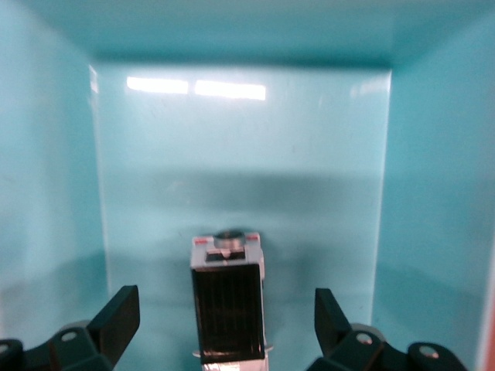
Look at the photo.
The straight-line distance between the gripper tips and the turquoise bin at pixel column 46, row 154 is 130 mm.
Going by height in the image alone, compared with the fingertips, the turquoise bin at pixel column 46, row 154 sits higher.
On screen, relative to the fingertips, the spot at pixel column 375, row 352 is lower.
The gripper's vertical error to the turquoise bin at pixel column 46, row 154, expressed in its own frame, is 77 mm up.
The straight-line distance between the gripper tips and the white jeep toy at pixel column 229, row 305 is 28 mm.
